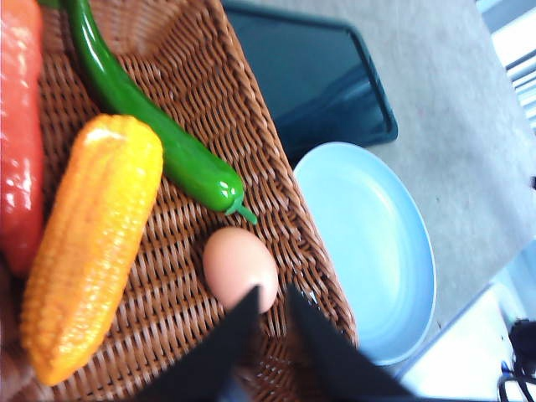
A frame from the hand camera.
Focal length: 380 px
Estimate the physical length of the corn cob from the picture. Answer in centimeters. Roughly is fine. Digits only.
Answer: 13
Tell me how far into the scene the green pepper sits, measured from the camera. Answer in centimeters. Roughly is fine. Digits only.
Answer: 24
